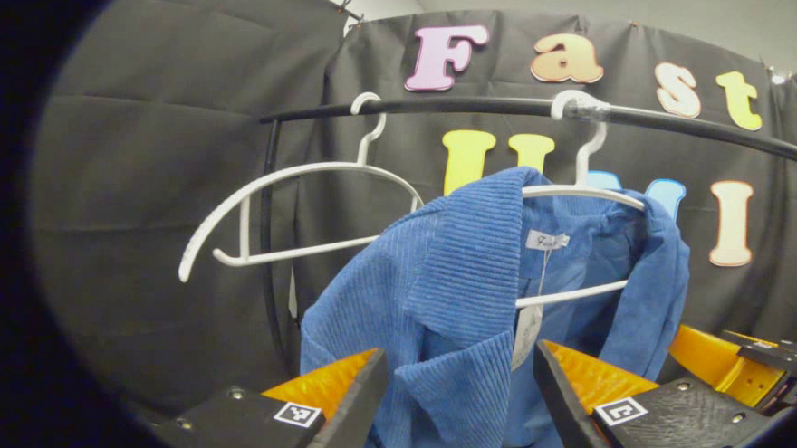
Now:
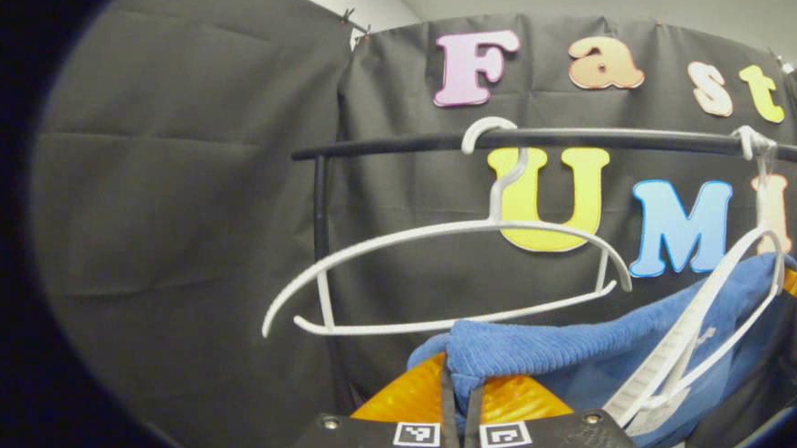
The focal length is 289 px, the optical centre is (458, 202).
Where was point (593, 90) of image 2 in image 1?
[551, 82]
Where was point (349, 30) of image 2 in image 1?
[344, 18]
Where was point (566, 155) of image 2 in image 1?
[513, 140]
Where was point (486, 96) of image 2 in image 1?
[450, 83]
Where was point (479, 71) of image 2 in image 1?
[448, 61]
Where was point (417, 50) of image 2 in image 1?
[398, 39]
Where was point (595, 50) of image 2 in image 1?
[560, 46]
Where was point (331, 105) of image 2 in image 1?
[318, 84]
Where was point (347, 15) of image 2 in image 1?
[344, 5]
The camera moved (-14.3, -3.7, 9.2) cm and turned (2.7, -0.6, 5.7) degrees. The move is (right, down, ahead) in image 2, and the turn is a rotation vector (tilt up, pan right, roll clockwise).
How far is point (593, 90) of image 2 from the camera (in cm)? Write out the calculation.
Match in image 1: (551, 82)
Lens distortion: too large to triangulate
Estimated depth ~ 72.6 cm
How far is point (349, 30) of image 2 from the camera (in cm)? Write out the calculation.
Match in image 1: (344, 18)
Lens distortion: too large to triangulate
Estimated depth ~ 96.1 cm
